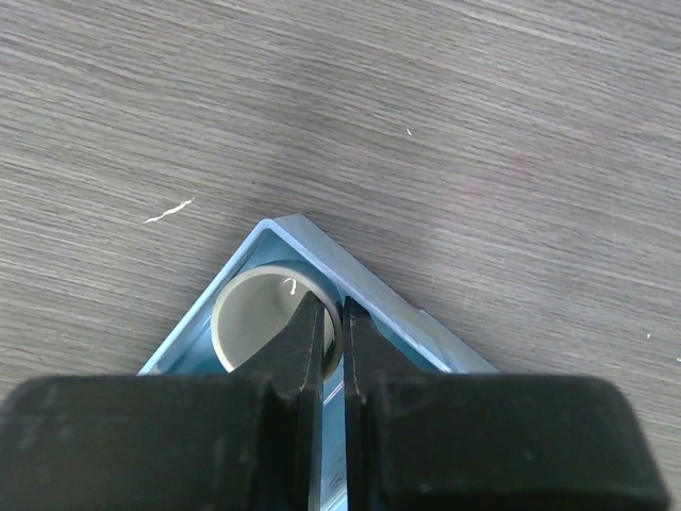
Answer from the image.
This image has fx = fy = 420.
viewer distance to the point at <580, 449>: 3.0cm
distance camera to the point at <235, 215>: 18.8cm
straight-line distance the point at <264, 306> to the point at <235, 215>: 5.2cm
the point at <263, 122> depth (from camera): 18.1cm
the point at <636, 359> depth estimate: 20.4cm
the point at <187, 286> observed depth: 19.4cm
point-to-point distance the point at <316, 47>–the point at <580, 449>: 17.9cm
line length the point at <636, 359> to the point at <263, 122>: 21.2cm
